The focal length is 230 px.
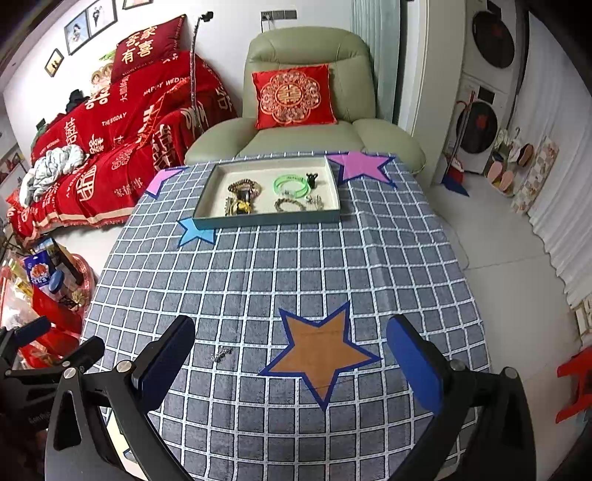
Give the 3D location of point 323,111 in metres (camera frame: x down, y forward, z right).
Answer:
(-0.707, 0.974, 0.168)

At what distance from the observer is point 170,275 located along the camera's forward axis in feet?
1.26

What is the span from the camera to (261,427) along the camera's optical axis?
23.0cm

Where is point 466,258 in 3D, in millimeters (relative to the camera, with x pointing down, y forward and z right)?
(30, 1021, 1011)

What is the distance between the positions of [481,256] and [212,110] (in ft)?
6.38

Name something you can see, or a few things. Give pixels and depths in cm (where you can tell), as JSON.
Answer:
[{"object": "green armchair", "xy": [306, 48]}, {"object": "tray", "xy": [207, 187], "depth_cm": 50.5}, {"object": "orange star", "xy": [319, 351], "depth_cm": 29.3}, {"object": "green bangle", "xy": [292, 185]}]

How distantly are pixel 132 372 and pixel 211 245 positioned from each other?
14.84 inches

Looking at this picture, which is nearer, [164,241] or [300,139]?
[164,241]

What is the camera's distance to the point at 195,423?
23.0cm

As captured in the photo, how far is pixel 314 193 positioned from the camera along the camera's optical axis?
49.2 centimetres

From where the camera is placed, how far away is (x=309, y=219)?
1.412ft

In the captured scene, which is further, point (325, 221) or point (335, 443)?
point (325, 221)

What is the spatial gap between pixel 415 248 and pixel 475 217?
4.481 feet

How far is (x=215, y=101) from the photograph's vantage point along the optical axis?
1263mm

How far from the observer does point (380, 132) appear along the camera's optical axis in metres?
0.84

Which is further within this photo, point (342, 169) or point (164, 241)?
point (342, 169)

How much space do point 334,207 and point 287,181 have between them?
140 millimetres

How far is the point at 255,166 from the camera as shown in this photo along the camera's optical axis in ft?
1.83
